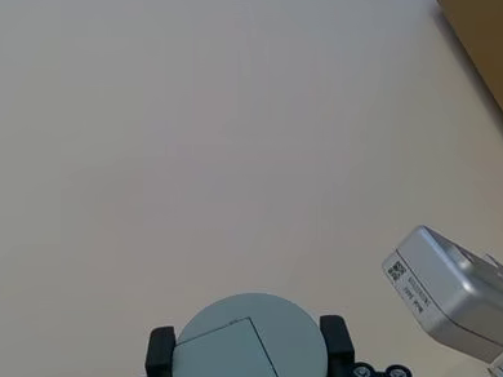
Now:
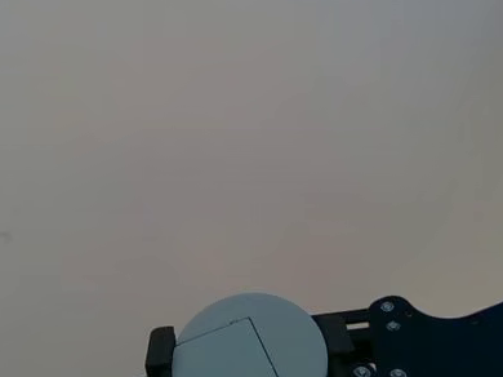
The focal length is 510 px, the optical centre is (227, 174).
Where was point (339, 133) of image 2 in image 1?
[281, 235]
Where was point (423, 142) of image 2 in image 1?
[362, 214]
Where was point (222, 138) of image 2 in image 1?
[173, 280]
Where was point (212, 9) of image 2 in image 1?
[132, 169]
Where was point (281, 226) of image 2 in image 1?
hidden
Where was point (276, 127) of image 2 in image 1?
[220, 251]
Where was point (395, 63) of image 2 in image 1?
[313, 155]
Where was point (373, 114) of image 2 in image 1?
[307, 206]
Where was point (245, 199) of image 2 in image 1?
hidden
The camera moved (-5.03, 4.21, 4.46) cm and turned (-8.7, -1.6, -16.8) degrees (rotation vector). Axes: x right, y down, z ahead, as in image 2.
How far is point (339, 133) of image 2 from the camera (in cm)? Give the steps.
In image 1: (281, 235)
Lens distortion: small
With the camera's turn undone = (281, 235) rotated by (8.7, 1.6, 16.8) degrees = (286, 173)
Parallax in x = 286 − 339 = -53 px
Pixels from centre = 286 − 227 = 59 px
Depth = (focal length × move right − pixels from centre × move ahead) / parallax = (510 × (-5.03) − 59 × 4.46) / (-53) = (-2565.3 − 263.14) / (-53) = -2828.44 / (-53) = 53.4 cm
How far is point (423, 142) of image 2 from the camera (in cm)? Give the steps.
In image 1: (362, 214)
Lens distortion: small
With the camera's turn undone = (362, 214) rotated by (8.7, 1.6, 16.8) degrees = (370, 177)
Parallax in x = 370 − 423 = -53 px
Pixels from centre = 370 − 227 = 143 px
Depth = (focal length × move right − pixels from centre × move ahead) / parallax = (510 × (-5.03) − 143 × 4.46) / (-53) = (-2565.3 − 637.78) / (-53) = -3203.08 / (-53) = 60.4 cm
